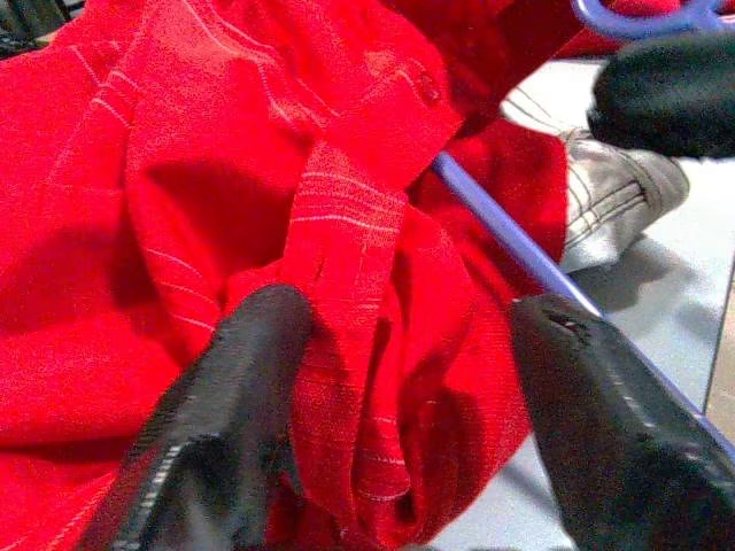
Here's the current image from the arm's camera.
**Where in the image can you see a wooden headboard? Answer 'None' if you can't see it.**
None

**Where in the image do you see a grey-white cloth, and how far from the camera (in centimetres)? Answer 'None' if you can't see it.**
(x=608, y=200), 20 cm

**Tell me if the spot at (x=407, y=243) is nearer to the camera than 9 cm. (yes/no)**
No.

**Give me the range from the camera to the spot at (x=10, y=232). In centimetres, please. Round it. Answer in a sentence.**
It's roughly 12 cm from the lens.

